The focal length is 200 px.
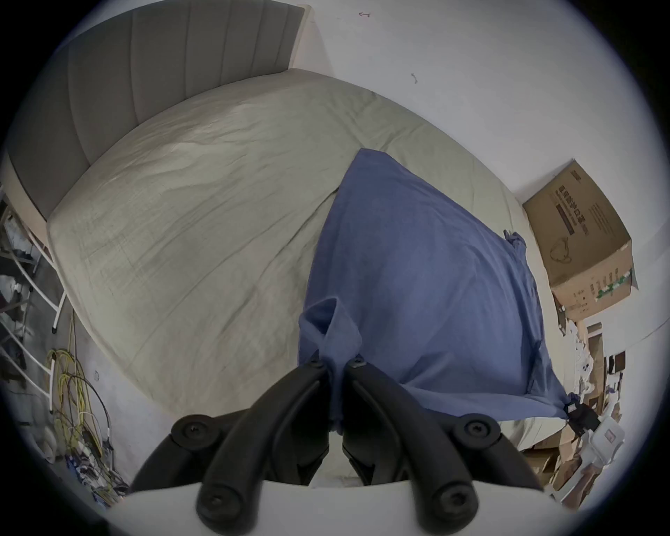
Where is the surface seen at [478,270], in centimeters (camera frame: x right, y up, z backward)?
(26.0, -0.4, -30.0)

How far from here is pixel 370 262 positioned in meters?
0.24

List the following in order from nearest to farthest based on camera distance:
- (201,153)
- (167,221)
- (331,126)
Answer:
(167,221)
(201,153)
(331,126)

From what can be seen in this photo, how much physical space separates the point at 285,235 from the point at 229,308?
0.335 feet

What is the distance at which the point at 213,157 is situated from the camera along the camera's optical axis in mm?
241

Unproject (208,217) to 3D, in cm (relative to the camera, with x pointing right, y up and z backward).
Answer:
(-15.0, 6.0, -20.0)

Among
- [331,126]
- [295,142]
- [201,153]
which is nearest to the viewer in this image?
[201,153]

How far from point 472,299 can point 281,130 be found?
457mm

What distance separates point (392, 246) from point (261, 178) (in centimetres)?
20.5

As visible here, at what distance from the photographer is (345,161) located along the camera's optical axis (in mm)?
319

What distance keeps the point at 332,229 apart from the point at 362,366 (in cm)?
18.6

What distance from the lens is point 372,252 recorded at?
0.25 metres

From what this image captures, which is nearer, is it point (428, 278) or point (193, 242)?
point (193, 242)

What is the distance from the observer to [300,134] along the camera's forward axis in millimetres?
323

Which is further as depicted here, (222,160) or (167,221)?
(222,160)

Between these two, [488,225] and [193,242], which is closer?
[193,242]

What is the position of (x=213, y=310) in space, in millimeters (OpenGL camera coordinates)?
(-115, -39, -163)

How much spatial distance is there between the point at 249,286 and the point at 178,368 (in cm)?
10.9

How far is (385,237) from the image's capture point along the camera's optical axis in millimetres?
263

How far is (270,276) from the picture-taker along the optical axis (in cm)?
19.6

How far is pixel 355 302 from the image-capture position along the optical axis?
21.2 centimetres

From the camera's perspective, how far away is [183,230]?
7.21 inches

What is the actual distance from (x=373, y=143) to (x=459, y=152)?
553 mm
